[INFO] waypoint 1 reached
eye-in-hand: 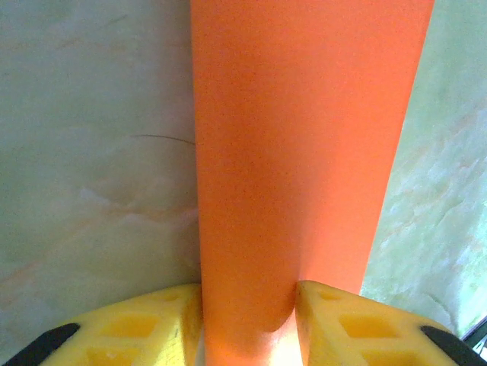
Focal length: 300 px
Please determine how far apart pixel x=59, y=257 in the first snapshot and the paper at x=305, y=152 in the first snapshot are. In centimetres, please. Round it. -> roughly 7cm
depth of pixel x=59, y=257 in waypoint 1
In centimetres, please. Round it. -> roughly 7cm
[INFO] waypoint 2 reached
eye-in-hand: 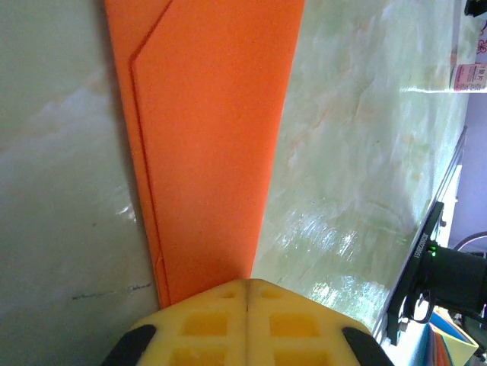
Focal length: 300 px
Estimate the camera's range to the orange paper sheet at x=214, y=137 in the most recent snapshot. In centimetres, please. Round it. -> roughly 7cm
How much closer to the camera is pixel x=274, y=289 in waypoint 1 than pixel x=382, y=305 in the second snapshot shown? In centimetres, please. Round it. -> 19cm
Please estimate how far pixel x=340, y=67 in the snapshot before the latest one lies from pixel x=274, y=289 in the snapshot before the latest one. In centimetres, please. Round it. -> roughly 7cm
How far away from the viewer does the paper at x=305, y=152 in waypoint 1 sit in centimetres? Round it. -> roughly 8cm
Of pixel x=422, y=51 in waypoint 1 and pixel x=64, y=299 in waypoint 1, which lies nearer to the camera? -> pixel x=64, y=299 in waypoint 1
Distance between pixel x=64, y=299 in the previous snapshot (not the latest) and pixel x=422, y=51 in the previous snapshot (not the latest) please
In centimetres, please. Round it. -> roughly 14cm
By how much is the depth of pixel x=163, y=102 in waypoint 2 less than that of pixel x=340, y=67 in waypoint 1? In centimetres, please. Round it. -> 2cm
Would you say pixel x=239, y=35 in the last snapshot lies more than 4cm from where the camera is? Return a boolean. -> true
